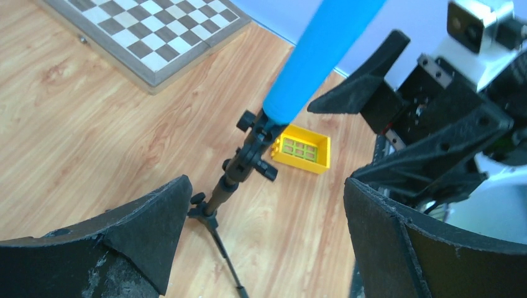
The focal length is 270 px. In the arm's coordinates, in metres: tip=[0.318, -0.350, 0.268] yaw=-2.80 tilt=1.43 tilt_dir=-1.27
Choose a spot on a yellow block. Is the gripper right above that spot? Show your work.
Yellow block: at (310, 144)
Spot straight below the gripper: (210, 257)
Offset right in the picture ≈ 0.166 m
Offset up in the picture ≈ 0.213 m
Picture right, in the arm's axes = (cos(yaw), sin(yaw)) = (cos(-2.80), sin(-2.80)) = (-0.942, -0.335)
Picture up, in the arm's axes = (-sin(yaw), cos(yaw)) = (0.335, -0.942)
Move = offset right * picture right + offset up * picture up = 0.166 * (-0.942, -0.335) + 0.213 * (0.335, -0.942) = (-0.085, -0.256) m
Target = tip + move = (0.318, -0.350) + (-0.085, -0.256) = (0.233, -0.606) m
Distance to move = sqrt((-0.085)^2 + (-0.256)^2) = 0.270 m
Lined up (within 0.02 m)? 0.270 >= 0.02, so no
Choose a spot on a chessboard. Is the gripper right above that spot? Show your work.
Chessboard: at (154, 36)
Spot straight below the gripper: (210, 257)
Offset right in the picture ≈ -0.143 m
Offset up in the picture ≈ 0.348 m
Picture right, in the arm's axes = (cos(yaw), sin(yaw)) = (cos(-2.80), sin(-2.80)) = (-0.942, -0.335)
Picture up, in the arm's axes = (-sin(yaw), cos(yaw)) = (0.335, -0.942)
Move = offset right * picture right + offset up * picture up = -0.143 * (-0.942, -0.335) + 0.348 * (0.335, -0.942) = (0.251, -0.280) m
Target = tip + move = (0.318, -0.350) + (0.251, -0.280) = (0.569, -0.630) m
Distance to move = sqrt(0.251^2 + (-0.280)^2) = 0.376 m
Lined up (within 0.02 m)? 0.376 >= 0.02, so no
